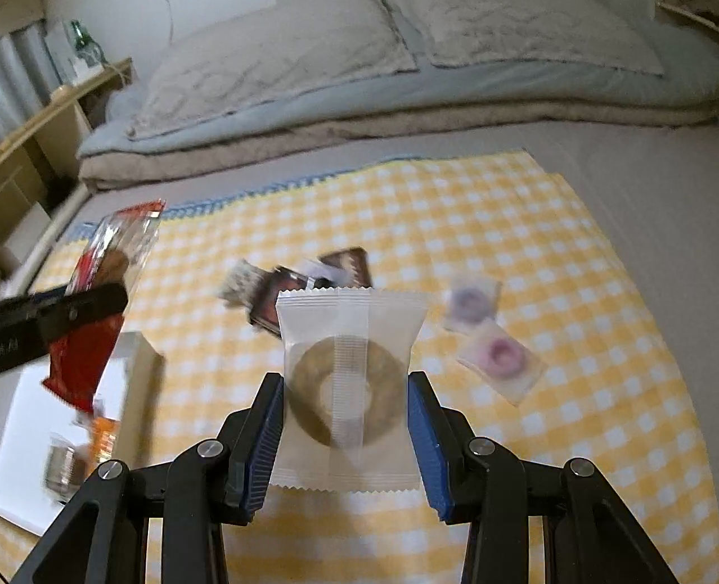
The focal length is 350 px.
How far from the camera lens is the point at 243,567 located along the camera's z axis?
0.696ft

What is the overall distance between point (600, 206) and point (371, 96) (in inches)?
18.39

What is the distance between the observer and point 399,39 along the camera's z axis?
25.25 inches

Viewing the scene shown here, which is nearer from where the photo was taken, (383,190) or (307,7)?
(383,190)

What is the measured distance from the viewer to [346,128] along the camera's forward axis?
651 mm

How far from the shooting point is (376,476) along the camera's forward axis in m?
0.11

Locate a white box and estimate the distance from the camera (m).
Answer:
(136, 367), 0.326 m

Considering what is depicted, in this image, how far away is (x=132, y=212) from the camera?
204mm

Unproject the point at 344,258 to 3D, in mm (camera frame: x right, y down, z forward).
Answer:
(-18, -39, 409)

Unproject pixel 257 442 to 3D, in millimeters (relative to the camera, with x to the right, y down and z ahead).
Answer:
(-26, 39, 81)

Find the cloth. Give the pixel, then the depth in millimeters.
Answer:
[575, 271], 350 millimeters

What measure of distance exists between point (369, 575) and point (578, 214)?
19.00 inches

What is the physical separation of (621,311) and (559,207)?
180 mm

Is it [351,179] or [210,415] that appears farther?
[351,179]

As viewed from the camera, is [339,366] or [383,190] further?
[383,190]

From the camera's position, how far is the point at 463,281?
37.2 centimetres

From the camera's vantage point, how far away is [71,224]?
644 millimetres

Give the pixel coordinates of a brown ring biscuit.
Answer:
[350,390]

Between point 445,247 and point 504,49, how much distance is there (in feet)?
1.77

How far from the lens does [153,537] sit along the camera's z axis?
0.23 metres
